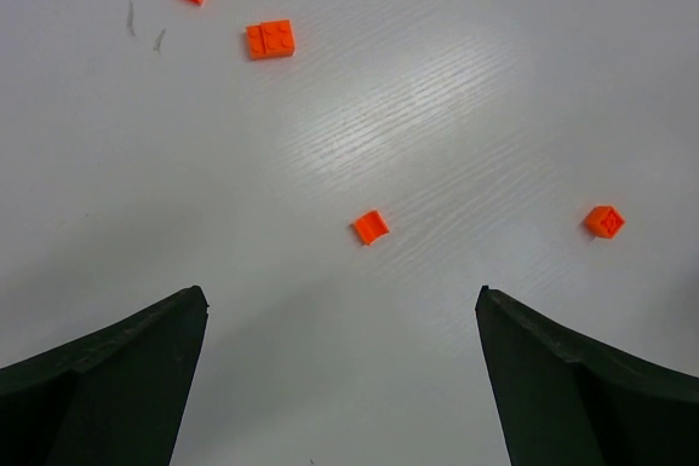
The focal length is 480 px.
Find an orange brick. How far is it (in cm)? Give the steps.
Location: (605, 222)
Opposite edges: (592, 210), (615, 233)
Span in pixels = √((615 - 592)² + (233 - 210)²) = 33 px
Real span ≈ 2.2 cm
Depth = focal length · real span / span in pixels = 480 · 2.2 / 33 = 32.0 cm
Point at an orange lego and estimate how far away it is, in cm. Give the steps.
Location: (271, 40)
Opposite edges: (247, 41), (293, 37)
Span in pixels = √((293 - 247)² + (41 - 37)²) = 46 px
Real span ≈ 2.5 cm
Depth = focal length · real span / span in pixels = 480 · 2.5 / 46 = 26.1 cm
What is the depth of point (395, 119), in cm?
28.5
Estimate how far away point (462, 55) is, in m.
0.291
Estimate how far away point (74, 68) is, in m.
0.245
